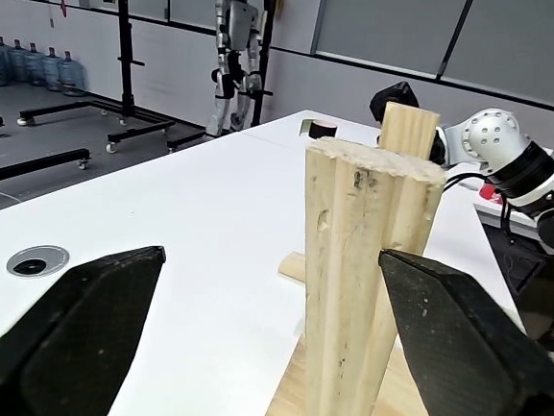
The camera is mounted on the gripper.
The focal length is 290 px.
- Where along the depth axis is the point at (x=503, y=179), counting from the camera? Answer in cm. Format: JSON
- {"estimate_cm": 35.8}
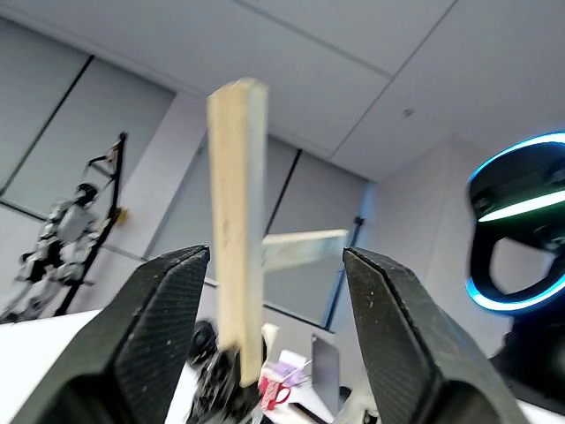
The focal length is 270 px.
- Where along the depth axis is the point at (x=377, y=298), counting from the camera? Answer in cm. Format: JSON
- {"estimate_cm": 7.2}
